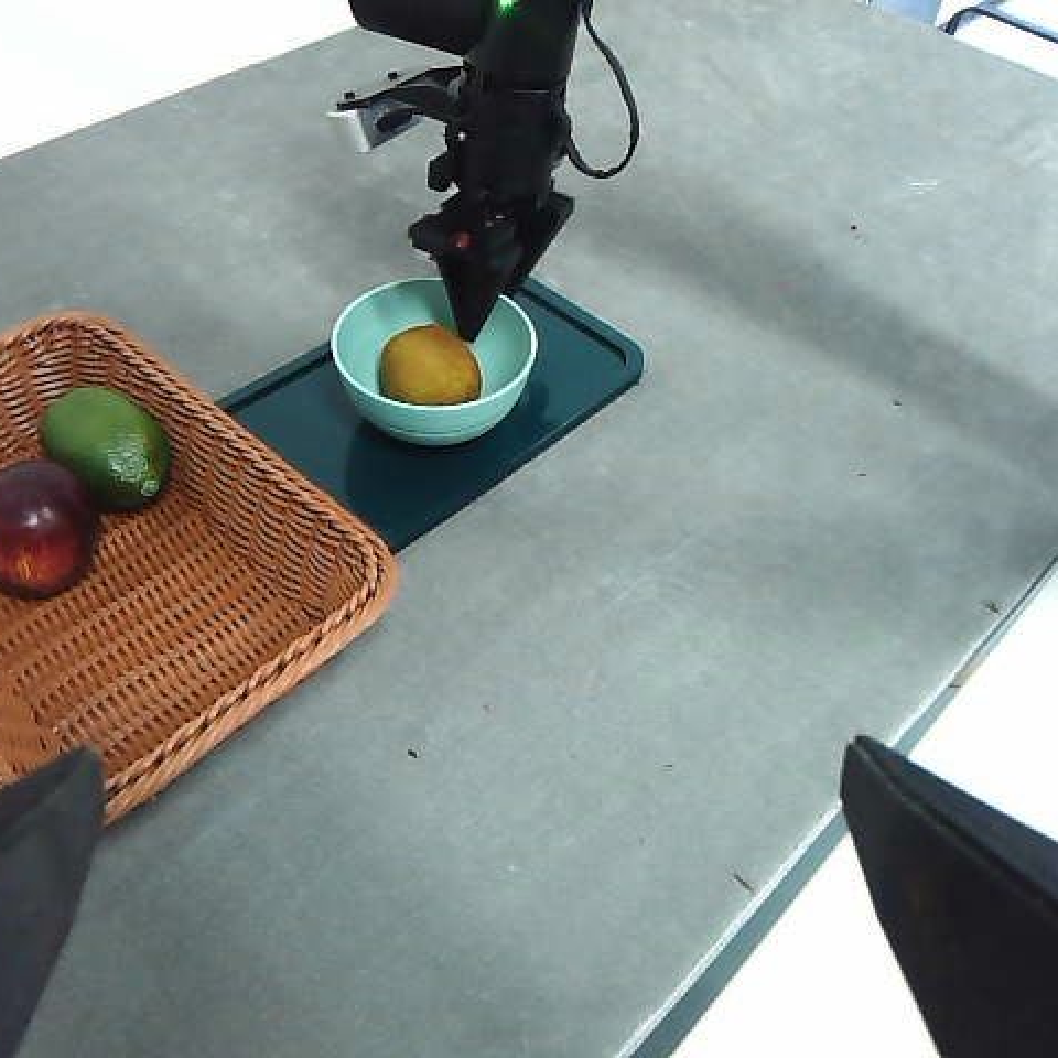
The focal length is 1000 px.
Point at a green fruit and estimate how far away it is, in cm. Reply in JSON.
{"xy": [95, 430], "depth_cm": 52.5}
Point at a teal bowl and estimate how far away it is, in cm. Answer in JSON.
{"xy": [408, 303], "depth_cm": 63.2}
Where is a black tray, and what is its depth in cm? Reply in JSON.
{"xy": [404, 490], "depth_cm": 58.7}
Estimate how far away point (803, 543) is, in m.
0.57
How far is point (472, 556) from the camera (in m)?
0.56
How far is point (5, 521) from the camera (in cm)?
48.2
